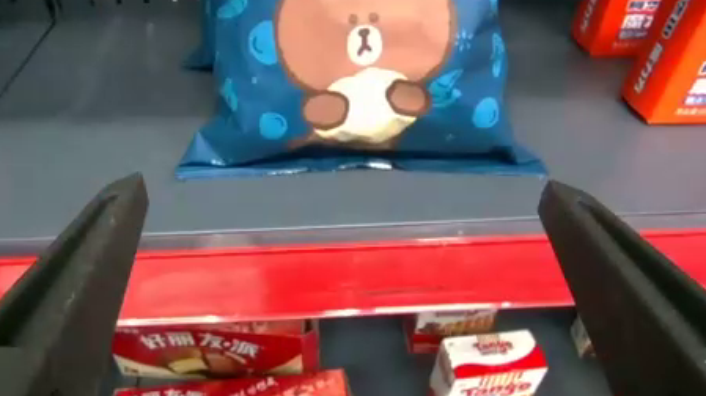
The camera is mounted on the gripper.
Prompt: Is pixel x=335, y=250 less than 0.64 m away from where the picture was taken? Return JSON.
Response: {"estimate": true}

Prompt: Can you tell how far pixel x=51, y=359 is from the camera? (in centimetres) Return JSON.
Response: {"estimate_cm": 7.2}

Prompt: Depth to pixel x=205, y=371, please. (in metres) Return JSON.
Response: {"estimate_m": 0.609}

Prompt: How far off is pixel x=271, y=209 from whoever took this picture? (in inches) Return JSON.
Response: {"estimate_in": 11.0}

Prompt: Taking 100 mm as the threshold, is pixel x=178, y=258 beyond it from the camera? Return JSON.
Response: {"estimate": true}

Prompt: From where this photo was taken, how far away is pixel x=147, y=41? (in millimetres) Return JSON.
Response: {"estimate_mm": 427}

